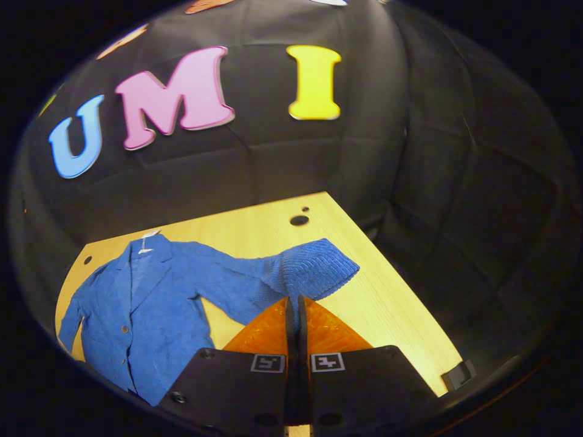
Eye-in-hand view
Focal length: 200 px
how much farther point (435, 219) is than point (141, 250): 74mm.
estimated 3D distance, point (435, 219) to point (446, 246): 118mm.
point (443, 173) ↔ point (288, 136) distance: 521mm.
point (443, 173) distance to camera: 485mm.
